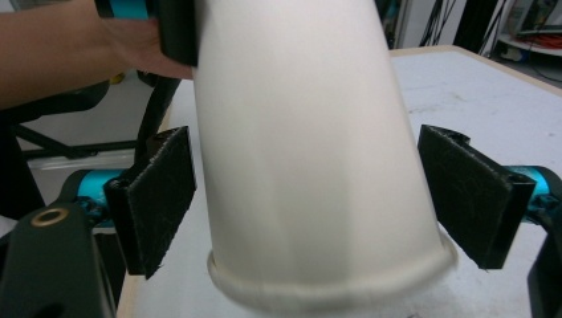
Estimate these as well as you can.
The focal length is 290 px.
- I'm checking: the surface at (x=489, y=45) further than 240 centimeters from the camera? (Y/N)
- N.
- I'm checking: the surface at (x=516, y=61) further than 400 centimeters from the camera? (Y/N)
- N.
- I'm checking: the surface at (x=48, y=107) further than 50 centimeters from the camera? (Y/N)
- N.
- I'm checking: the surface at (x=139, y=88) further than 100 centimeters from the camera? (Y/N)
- Y.
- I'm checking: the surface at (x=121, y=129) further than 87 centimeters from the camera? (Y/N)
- Y.
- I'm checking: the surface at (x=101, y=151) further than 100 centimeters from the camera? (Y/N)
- Y.
